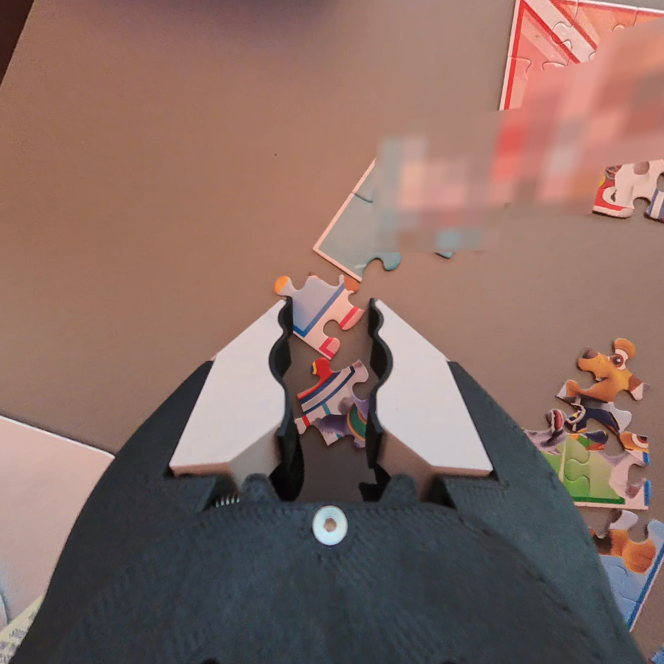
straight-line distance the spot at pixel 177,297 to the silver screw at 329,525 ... 5.7 in
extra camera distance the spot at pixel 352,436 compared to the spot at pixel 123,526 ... 3.9 in
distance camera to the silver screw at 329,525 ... 2.0 in
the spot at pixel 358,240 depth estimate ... 6.1 in
